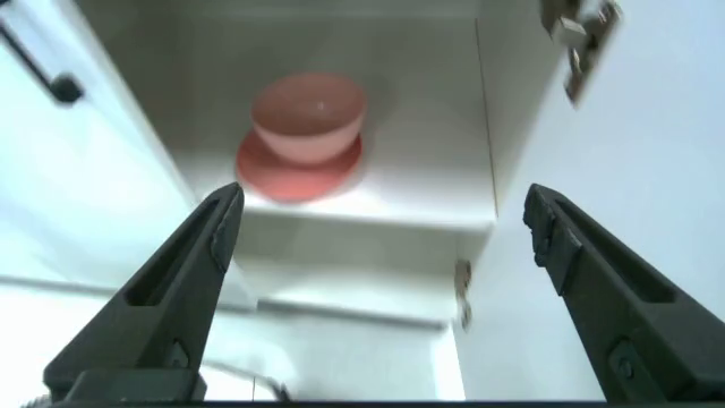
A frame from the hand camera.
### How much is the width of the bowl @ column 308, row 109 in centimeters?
About 13.6 centimetres across.

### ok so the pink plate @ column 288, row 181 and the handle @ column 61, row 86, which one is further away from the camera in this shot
Probably the pink plate.

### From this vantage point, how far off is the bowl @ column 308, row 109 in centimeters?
It's about 49.8 centimetres away.

